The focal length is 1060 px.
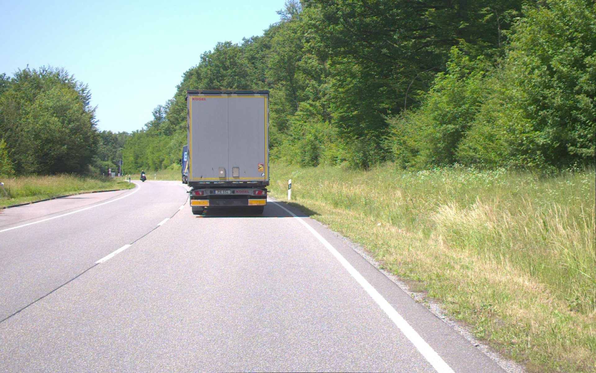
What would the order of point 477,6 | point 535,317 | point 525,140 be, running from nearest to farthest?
point 535,317 < point 525,140 < point 477,6

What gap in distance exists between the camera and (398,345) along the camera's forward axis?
9106mm

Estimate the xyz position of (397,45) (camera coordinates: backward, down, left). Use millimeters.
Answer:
(-75661, -9660, -7247)

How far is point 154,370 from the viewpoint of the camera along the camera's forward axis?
26.2ft

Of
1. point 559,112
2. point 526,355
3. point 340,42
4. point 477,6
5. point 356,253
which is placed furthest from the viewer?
point 340,42

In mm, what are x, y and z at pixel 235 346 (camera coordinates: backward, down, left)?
(-9087, 1390, 518)

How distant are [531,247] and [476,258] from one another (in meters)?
1.99

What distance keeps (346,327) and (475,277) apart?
4.93 metres

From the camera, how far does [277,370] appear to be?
26.5ft

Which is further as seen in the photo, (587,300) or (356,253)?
(356,253)

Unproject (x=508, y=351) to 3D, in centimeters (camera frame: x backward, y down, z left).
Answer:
(-887, 139, -177)

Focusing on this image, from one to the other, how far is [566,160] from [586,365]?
2147cm

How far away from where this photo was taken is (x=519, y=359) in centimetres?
843

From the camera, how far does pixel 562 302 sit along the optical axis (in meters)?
12.8

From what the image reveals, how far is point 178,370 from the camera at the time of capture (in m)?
7.90

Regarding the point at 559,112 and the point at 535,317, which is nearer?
the point at 535,317

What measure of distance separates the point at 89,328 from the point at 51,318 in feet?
2.84

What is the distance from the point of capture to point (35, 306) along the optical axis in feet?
38.6

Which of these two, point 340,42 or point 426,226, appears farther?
point 340,42

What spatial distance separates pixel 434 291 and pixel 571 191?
11.5 metres

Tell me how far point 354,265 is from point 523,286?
326 centimetres

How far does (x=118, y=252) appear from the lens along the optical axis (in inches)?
748

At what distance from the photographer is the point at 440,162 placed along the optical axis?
1944 inches
